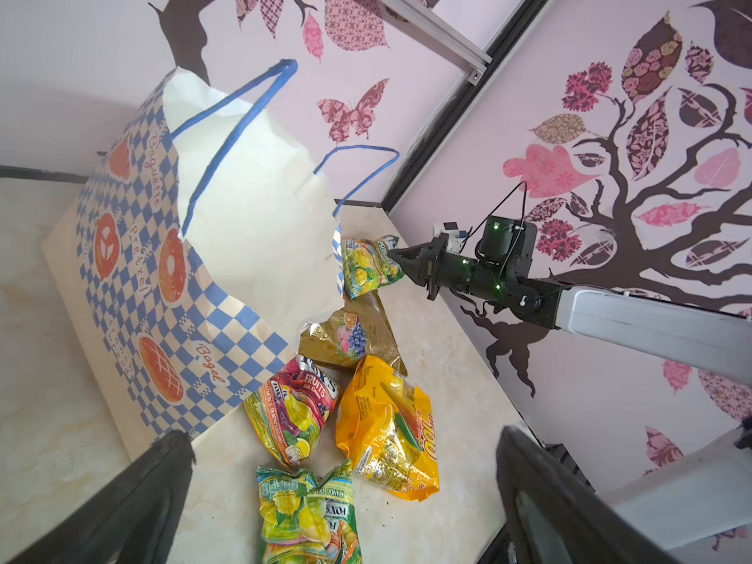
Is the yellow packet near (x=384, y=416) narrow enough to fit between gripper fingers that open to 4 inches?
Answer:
no
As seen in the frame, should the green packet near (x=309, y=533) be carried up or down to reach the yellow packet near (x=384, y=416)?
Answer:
up
